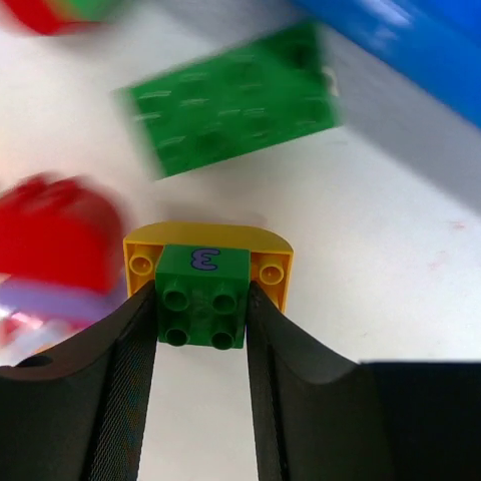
If a sideways scanning beam hits the red brick seen at column 49, row 235 after the flat green brick seen at column 234, row 100, is it travelling toward the right or left? Return JSON. -> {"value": "left"}
If the picture were rotated 90 degrees to the left, would the green-on-yellow brick seen at column 203, row 253 sit above or below the red brick seen at column 49, row 235? Return JSON. -> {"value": "above"}
Counting pixel rows from the top of the image, which of the flat green brick seen at column 234, row 100 or the green-on-yellow brick seen at column 203, row 253 has the lower row index? Return JSON. -> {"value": "the flat green brick"}
